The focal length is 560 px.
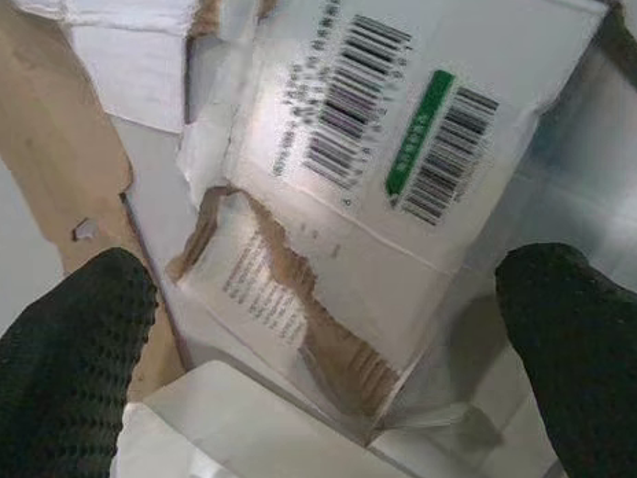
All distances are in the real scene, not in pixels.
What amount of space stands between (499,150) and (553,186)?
0.79 inches

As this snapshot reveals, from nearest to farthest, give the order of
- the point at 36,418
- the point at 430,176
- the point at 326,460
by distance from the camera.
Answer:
the point at 36,418 < the point at 430,176 < the point at 326,460

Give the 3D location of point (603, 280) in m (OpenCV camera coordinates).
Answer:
(0.039, 0.006, 0.079)

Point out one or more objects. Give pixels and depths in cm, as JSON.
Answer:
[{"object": "torn white box", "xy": [412, 140], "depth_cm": 9.7}]

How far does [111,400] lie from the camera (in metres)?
0.080

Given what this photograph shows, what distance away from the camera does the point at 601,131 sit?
9.7 cm

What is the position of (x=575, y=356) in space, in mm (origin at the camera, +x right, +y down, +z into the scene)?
(34, 16, 77)

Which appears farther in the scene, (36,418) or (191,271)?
(191,271)

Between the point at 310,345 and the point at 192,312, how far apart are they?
5.3cm

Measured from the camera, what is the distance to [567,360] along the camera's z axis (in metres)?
0.079

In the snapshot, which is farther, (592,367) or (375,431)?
(375,431)

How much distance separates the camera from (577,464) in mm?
77

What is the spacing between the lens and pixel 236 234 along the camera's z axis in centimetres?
13.4

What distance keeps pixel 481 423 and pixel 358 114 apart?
0.067 metres

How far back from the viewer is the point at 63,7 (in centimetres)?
15.8

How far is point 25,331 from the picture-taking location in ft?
0.228

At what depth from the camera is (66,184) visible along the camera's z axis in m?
0.185
